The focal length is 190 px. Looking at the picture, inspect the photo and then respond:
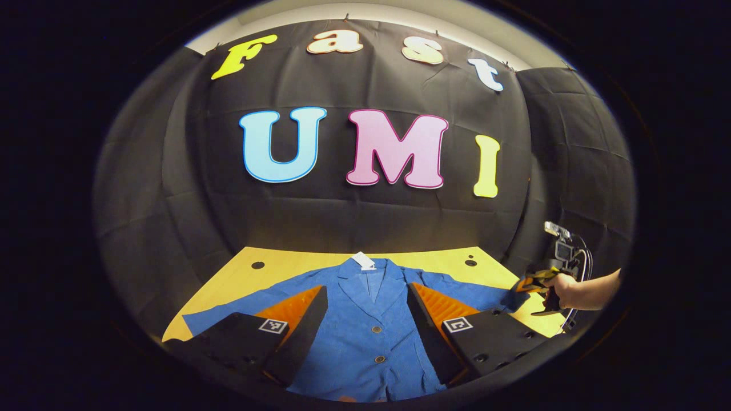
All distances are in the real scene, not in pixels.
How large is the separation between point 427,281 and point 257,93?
3.397ft

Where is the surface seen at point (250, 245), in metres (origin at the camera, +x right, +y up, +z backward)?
(-0.555, -0.201, -0.750)

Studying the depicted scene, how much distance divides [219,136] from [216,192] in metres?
0.291

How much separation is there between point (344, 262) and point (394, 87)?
2.678 feet

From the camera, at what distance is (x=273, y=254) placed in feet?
2.293

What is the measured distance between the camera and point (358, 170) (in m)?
0.651

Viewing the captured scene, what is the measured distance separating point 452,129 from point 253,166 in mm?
813

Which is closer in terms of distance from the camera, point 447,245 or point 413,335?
point 413,335

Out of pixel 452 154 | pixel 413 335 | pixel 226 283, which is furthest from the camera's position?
pixel 452 154

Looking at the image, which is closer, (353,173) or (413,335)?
(413,335)

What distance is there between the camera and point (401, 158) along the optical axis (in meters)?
0.637

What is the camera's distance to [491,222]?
77.7cm

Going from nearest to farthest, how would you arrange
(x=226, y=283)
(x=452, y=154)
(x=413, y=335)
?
(x=413, y=335), (x=226, y=283), (x=452, y=154)

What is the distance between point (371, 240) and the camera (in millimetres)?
760

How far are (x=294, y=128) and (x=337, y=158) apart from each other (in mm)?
212

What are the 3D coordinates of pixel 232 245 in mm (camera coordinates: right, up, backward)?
(-689, -218, -752)

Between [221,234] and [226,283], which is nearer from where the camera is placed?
[226,283]

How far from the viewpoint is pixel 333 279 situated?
0.555m

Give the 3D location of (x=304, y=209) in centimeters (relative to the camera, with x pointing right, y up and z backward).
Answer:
(-23.9, -0.4, -69.4)

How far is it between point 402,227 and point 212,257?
1000mm

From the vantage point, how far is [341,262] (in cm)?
70.5

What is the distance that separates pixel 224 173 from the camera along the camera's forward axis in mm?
613

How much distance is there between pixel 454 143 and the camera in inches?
25.06
